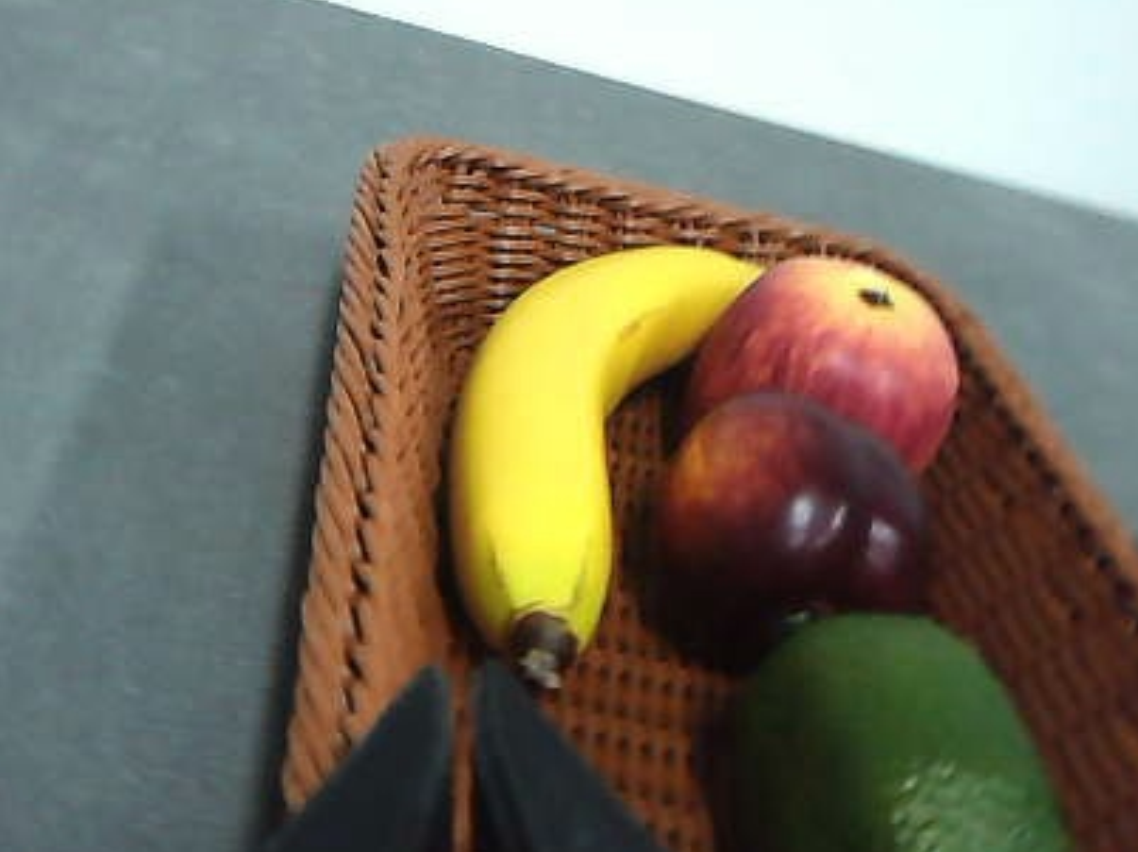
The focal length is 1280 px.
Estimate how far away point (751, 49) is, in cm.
72.2
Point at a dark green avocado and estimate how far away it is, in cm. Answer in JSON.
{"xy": [901, 808], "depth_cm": 22.3}
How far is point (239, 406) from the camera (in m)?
0.359
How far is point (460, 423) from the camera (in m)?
0.312
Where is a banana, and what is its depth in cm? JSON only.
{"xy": [553, 437], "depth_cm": 29.8}
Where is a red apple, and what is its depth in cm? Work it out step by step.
Position in the image: (830, 352)
Edge pixels: (708, 333), (960, 384)
Apparent size = √((960 - 708)² + (384 - 333)²) = 257 px
True size ≈ 6.8 cm
Depth = focal length · true size / apparent size = 1280 · 6.8 / 257 = 33.9 cm
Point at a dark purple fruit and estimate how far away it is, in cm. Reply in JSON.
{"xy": [782, 522], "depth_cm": 28.6}
